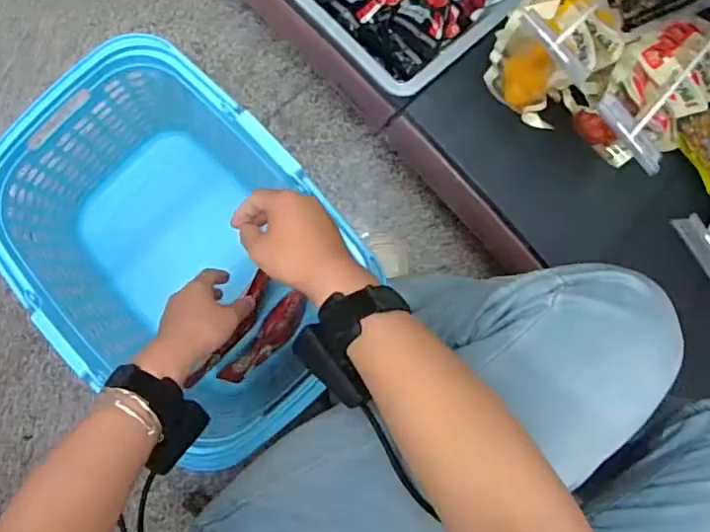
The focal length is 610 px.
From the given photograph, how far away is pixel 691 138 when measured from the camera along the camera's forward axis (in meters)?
0.71

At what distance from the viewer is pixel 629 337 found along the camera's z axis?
416 millimetres

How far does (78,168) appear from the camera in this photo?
75.8cm

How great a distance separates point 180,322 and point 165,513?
1.628ft

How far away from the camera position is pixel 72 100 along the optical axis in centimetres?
62.9

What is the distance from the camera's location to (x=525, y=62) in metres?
0.62

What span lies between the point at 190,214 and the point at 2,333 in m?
0.36

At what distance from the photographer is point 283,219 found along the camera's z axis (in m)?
0.46

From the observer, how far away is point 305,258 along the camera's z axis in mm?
440

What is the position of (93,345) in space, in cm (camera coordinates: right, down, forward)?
(-29.1, 9.0, 63.5)

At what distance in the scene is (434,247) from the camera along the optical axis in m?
0.93

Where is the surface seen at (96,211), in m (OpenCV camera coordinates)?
(-0.382, -0.080, 0.846)

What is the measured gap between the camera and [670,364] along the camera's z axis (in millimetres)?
424

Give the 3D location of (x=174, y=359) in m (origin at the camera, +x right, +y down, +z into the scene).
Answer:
(-0.146, 0.077, 0.478)
